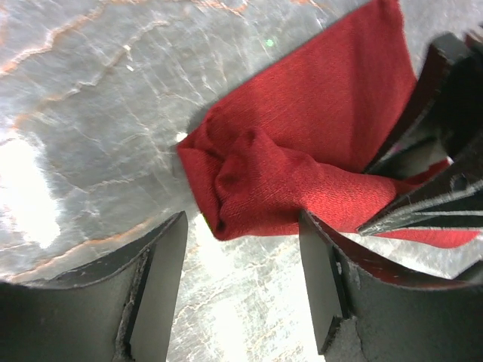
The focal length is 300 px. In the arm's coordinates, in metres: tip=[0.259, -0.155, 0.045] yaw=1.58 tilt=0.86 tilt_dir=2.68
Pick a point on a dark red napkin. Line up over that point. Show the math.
Dark red napkin: pixel (289, 157)
Going straight down, the gripper lands at: (242, 218)
Offset right in the image: about 0.028 m
Offset up in the image: about 0.030 m
Image right, in the arm's axes = (cos(yaw), sin(yaw)) = (cos(1.58), sin(1.58)) = (-0.009, 1.000)
Image up, in the arm's axes = (-sin(yaw), cos(yaw)) = (-1.000, -0.009)
Move = offset right * image right + offset up * image up = 0.028 * (-0.009, 1.000) + 0.030 * (-1.000, -0.009) = (-0.030, 0.028) m
New position = tip + move = (0.259, -0.155) + (-0.030, 0.028) = (0.229, -0.127) m
Distance to move = sqrt((-0.030)^2 + 0.028^2) = 0.041 m
Already lined up (within 0.02 m)? 0.041 >= 0.02, so no
